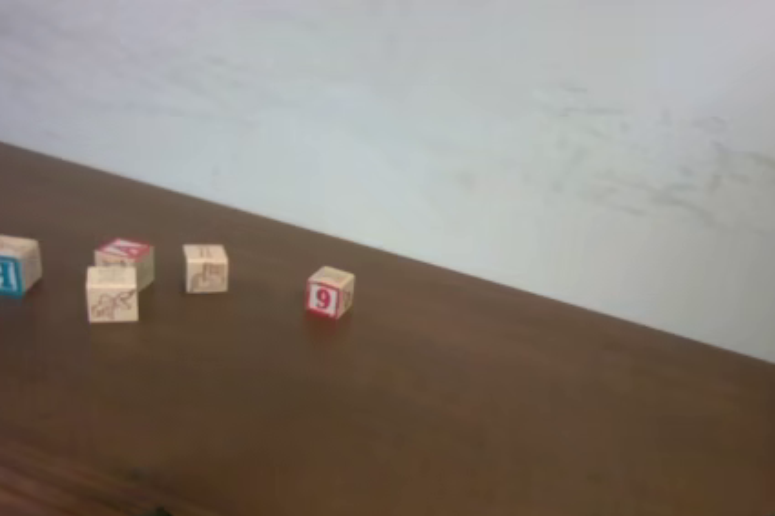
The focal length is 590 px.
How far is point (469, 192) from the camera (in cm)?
59.9
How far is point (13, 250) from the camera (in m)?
0.410
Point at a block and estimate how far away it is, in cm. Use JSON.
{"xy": [6, 256], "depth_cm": 40.4}
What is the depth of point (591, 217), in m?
0.590
